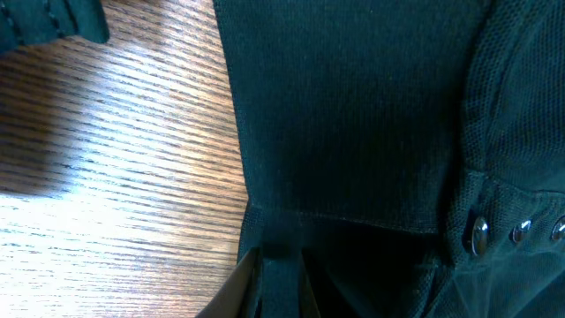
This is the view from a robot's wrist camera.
Question: State the lateral offset of the button at pixel (479, 235) with respect to the gripper tips.
Answer: Right 5.4 centimetres.

Question: Is it an upward or downward move in the gripper's image to point at the button at pixel (479, 235)?
Answer: Up.

